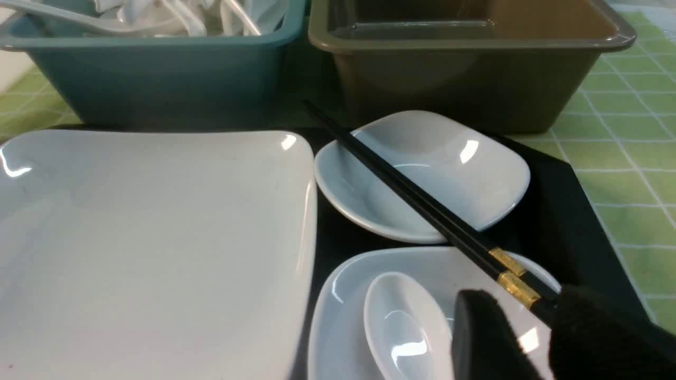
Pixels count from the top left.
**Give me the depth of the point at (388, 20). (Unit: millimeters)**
589

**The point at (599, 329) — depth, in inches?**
4

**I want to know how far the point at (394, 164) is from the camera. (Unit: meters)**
0.36

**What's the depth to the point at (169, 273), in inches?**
12

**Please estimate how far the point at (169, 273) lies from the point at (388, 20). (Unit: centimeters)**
43

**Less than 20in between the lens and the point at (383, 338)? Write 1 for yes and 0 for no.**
1

